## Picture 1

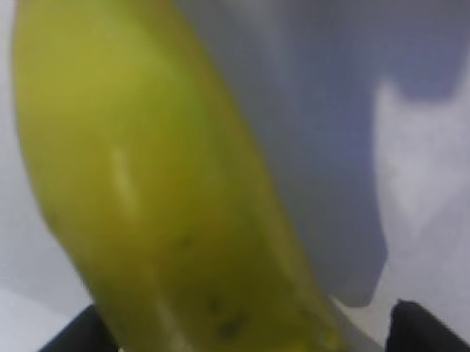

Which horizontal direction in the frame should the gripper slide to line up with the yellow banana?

left

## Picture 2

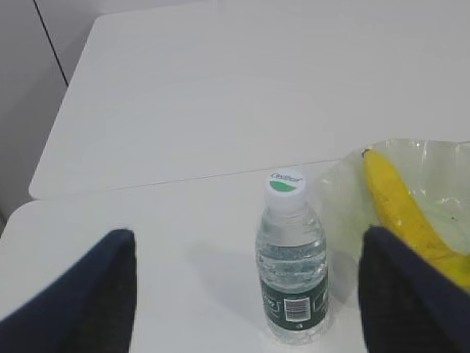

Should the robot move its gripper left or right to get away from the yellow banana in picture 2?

left

